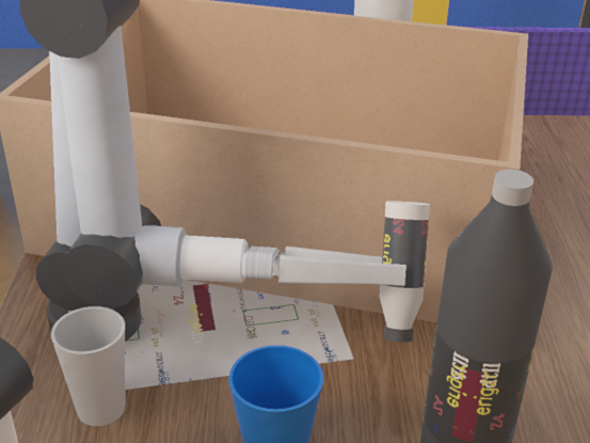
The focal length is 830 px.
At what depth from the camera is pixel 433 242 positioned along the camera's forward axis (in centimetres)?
93.1

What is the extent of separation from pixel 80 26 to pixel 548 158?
0.850 m

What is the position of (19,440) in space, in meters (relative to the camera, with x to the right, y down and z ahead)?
(-0.273, 0.217, 0.831)

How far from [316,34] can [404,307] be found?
1.826ft

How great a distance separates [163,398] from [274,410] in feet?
0.618

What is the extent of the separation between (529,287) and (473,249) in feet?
0.178

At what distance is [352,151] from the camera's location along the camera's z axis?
0.894 meters

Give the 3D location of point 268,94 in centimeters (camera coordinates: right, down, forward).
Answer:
(-4.2, -20.1, 132.4)

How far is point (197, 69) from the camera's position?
1332 mm

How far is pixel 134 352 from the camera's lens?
939 mm

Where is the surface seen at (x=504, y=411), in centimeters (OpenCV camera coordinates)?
(18.8, 17.1, 74.4)

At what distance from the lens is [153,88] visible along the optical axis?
1.371 metres

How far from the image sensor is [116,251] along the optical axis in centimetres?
81.7

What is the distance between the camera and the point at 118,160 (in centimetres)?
80.3

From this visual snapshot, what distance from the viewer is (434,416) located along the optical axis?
2.548 feet

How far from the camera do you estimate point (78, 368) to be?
79.3 cm
